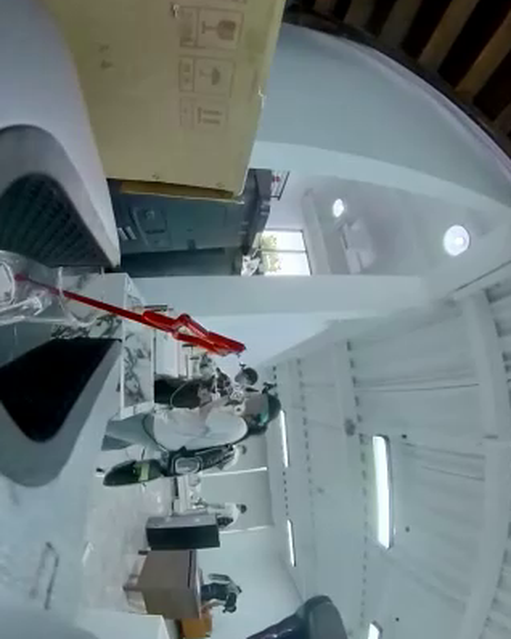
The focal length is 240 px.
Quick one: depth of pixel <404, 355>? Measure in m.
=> 2.17 metres
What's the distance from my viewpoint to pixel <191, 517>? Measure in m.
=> 3.11 metres
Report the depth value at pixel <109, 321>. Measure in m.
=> 0.67 metres
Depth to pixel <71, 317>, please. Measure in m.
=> 0.16 metres
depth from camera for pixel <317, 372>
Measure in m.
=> 4.02 metres
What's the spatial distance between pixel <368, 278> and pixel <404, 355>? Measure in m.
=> 1.12 metres
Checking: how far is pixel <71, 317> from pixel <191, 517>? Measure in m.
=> 4.34 metres
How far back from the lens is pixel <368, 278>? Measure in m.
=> 1.55 metres
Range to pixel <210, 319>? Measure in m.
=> 1.34 metres
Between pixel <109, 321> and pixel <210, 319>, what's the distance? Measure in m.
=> 0.70 metres
